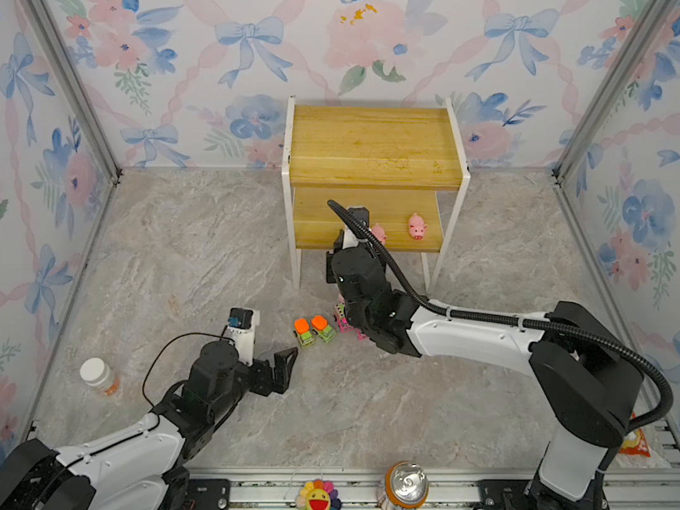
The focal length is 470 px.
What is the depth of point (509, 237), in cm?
109.9
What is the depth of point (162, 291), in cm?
100.5
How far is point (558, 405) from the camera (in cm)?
49.2
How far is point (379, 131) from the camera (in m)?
0.832
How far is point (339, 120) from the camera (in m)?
0.846
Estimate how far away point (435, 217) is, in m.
0.926
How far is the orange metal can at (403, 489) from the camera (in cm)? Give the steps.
True size ≈ 6.3 cm
Edges: (382, 480), (424, 498)
Size in pixels = sqrt((424 - 382)^2 + (498 - 480)^2) = 46 px
Distance = focal length * true size / size in pixels = 470 * 6.3 / 46 = 64.4 cm
